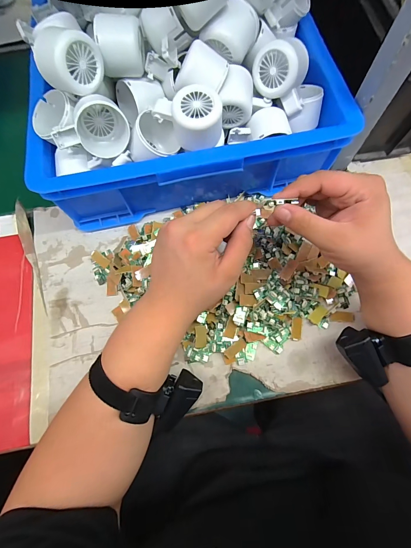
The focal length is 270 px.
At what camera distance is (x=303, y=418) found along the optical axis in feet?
1.58

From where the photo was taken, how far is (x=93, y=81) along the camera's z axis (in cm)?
31.1

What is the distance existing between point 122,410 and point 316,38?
0.54 metres

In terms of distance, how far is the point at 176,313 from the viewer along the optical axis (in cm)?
26.2

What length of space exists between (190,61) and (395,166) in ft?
1.22

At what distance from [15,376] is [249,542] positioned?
340 millimetres

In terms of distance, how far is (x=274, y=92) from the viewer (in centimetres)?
34.1

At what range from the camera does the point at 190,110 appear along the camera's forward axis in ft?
0.98

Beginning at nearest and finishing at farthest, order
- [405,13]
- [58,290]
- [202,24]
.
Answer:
[405,13] < [202,24] < [58,290]

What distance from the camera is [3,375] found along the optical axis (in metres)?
0.37

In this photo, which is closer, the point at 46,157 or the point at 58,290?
the point at 46,157

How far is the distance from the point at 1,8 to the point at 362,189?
0.89m

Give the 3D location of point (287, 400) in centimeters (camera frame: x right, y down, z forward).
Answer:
(15.3, 23.4, 50.5)

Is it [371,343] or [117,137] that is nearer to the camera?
[371,343]

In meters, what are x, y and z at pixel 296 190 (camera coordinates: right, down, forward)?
(0.086, -0.078, 0.255)

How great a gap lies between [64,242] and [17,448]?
284 mm

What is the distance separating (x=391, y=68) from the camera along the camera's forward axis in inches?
11.47

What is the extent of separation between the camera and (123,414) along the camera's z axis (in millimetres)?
278

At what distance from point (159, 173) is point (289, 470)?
412mm

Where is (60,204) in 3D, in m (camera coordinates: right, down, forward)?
(-0.200, -0.097, 0.376)

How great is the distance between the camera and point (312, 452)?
0.39 meters

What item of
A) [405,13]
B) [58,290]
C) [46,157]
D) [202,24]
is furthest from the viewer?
[58,290]

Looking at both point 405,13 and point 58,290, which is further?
point 58,290
